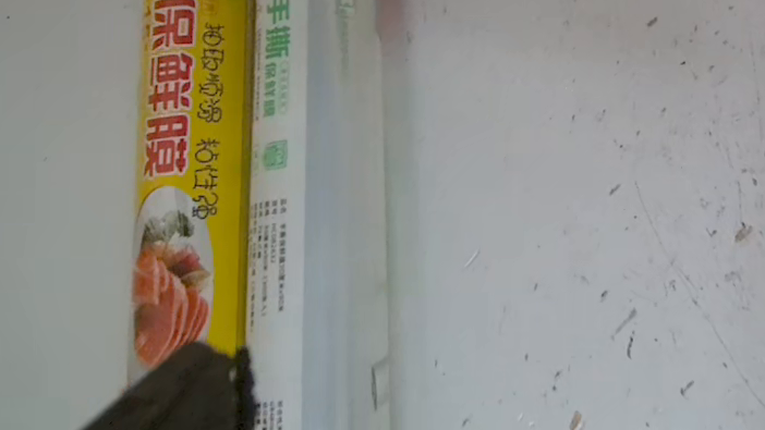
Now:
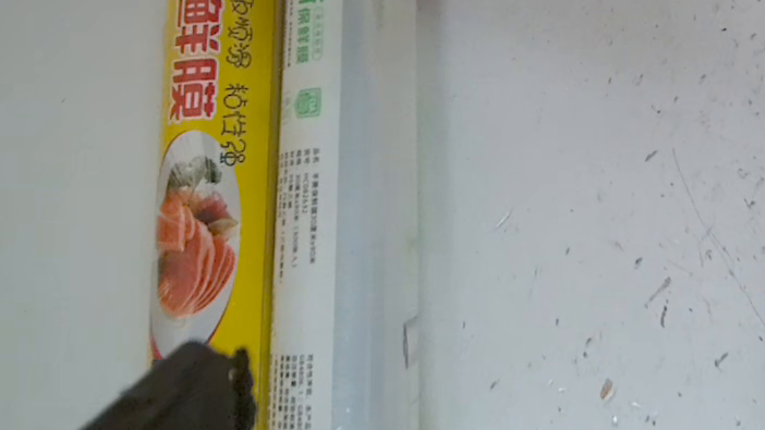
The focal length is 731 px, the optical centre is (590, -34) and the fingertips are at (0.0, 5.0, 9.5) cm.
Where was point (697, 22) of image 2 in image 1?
[657, 57]
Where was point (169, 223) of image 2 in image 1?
[144, 277]
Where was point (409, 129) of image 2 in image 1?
[375, 175]
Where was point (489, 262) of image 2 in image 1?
[459, 301]
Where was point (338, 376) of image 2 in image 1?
[308, 420]
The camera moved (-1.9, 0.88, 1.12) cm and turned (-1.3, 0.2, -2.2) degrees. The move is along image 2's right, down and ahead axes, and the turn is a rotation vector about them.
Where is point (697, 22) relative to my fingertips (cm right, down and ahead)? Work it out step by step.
Same point in image 1: (657, 57)
Lens distortion: small
Corrected for the turn = (657, 57) rotated by (1.3, -0.2, 2.2) degrees = (651, 43)
Parallax in x = 651 - 697 = -46 px
Pixels from centre = 651 - 590 = 61 px
Depth = (focal length * move right - pixels from centre * move ahead) / parallax = (731 * (-1.9) - 61 * 1.12) / (-46) = (-1388.9 - 68.32) / (-46) = -1457.22 / (-46) = 31.7 cm
Right of the camera = (x - centre x) * depth / focal length = (697 - 590) * 31.7 / 731 = 4.6 cm
Down from the camera = (y - centre y) * depth / focal length = (22 - (-34)) * 31.7 / 731 = 2.4 cm
Offset = (right, down, depth) - fingertips = (4.6, 2.4, 31.7) - (0.0, 5.0, 9.5) = (4.6, -2.6, 22.2) cm
Between the fingers? no
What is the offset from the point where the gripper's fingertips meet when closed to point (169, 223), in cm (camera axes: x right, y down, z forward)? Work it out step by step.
Same point in image 1: (144, 277)
Lens distortion: small
Corrected for the turn = (144, 277) rotated by (1.3, -0.2, 2.2) degrees = (133, 241)
Parallax in x = 133 - 169 = -36 px
Pixels from centre = 133 - 590 = -457 px
Depth = (focal length * move right - pixels from centre * move ahead) / parallax = (731 * (-1.9) - (-457) * 1.12) / (-36) = (-1388.9 - (-511.84)) / (-36) = -877.06 / (-36) = 24.4 cm
Right of the camera ~ -14.1 cm
Down from the camera ~ 8.1 cm
Offset = (right, down, depth) - fingertips = (-14.1, 8.1, 24.4) - (0.0, 5.0, 9.5) = (-14.1, 3.1, 14.9) cm
Between the fingers? no
